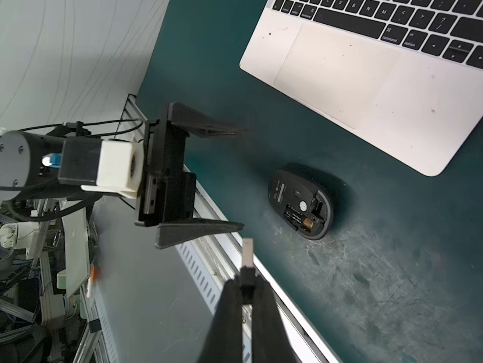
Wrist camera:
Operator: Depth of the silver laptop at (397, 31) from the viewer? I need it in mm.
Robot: 258 millimetres
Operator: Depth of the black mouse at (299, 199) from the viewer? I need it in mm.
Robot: 286 millimetres
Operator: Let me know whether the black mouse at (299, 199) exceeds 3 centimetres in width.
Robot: yes
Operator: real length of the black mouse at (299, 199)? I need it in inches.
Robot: 3.6 inches
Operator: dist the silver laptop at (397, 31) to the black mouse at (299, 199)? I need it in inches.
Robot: 7.6 inches
